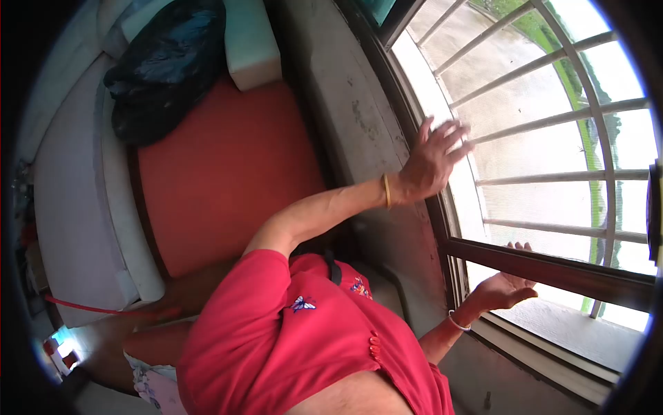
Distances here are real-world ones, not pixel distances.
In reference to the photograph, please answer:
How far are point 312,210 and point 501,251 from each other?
29.9cm

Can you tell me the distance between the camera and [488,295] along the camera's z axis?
10.73 inches

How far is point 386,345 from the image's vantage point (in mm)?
217

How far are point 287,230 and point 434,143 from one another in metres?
0.248

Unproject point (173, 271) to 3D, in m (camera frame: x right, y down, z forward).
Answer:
(-0.782, 0.282, 0.767)

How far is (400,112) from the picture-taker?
0.405 m

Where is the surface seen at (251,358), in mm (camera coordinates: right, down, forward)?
(-72, 122, 136)

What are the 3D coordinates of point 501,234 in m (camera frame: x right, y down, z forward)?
(0.509, 0.072, 0.522)

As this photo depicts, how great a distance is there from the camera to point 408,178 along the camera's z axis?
31.6 cm

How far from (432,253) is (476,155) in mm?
310

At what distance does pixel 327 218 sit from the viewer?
1.056ft

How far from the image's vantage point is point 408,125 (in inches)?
15.76

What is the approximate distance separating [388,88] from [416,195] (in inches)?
10.22

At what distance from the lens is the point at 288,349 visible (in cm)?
16.0

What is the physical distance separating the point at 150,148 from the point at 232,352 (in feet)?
3.393

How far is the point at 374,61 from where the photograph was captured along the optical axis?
395 mm

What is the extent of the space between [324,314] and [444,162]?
256mm

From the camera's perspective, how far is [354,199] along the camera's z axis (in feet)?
1.068
